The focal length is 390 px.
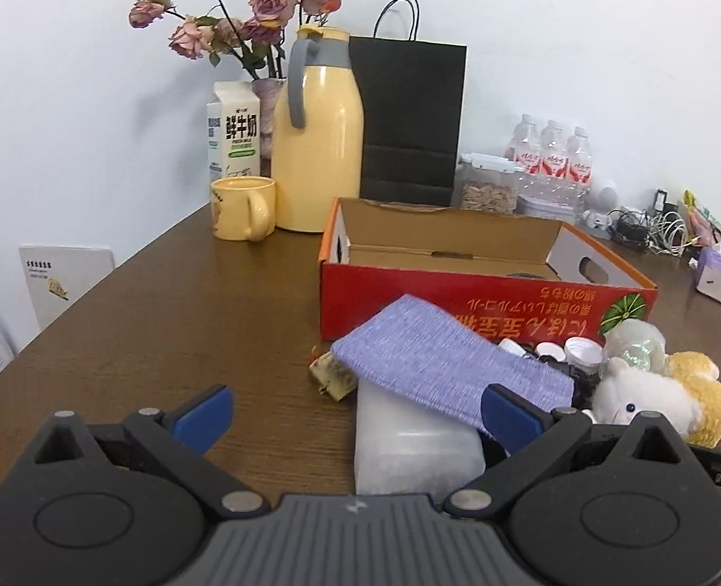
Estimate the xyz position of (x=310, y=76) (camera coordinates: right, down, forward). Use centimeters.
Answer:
(-7.0, -30.7, 49.0)

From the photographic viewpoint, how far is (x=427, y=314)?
0.275 m

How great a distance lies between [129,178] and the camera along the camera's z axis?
31.66 inches

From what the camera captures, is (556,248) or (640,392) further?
(556,248)

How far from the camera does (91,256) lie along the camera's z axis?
2.923 feet

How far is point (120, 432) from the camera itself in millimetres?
83

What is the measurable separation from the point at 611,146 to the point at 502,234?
19.65 inches

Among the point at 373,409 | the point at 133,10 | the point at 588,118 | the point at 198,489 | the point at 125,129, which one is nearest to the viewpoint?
the point at 198,489

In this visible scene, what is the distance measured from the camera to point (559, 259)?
0.501 m

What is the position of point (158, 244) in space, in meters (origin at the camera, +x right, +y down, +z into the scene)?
(-0.293, -0.070, 0.511)

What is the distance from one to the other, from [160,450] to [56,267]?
120.9 centimetres

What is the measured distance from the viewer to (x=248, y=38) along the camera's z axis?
1.869 ft

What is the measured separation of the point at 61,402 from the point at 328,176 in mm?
449

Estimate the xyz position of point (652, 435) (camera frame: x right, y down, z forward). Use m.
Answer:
(0.074, 0.036, 0.074)

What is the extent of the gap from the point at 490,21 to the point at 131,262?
0.790 m

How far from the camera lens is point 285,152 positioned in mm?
536

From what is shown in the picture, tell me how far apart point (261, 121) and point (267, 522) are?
681 millimetres

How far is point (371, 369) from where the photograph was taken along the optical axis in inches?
8.66

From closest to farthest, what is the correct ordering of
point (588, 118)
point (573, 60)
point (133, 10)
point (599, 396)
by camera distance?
point (599, 396), point (133, 10), point (573, 60), point (588, 118)

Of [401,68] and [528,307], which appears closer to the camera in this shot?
[528,307]

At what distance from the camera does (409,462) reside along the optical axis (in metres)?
0.176

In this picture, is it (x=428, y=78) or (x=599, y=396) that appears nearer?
(x=599, y=396)

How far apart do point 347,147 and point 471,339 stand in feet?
1.263
